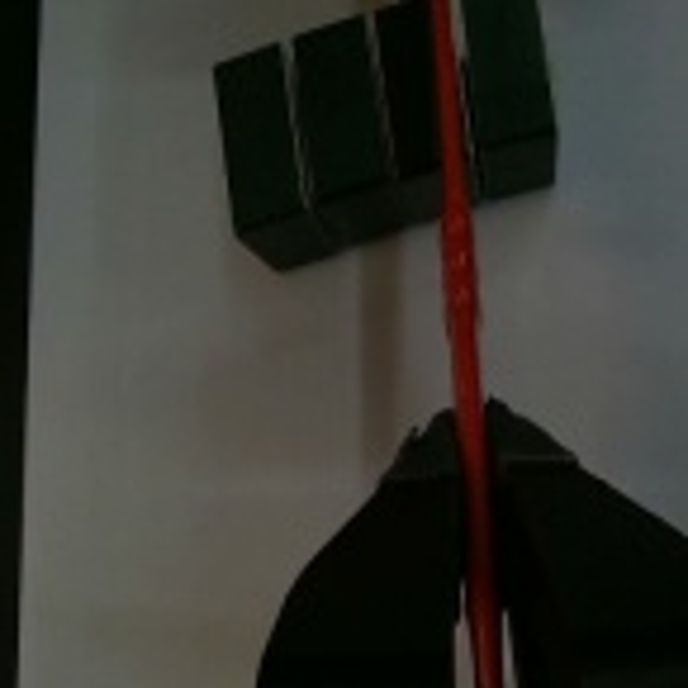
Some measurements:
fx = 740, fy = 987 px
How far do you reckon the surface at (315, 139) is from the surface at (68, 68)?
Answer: 11.3 cm
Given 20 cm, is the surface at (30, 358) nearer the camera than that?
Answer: No
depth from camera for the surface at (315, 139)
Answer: 20.7 cm
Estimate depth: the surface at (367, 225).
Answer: 22.5 cm
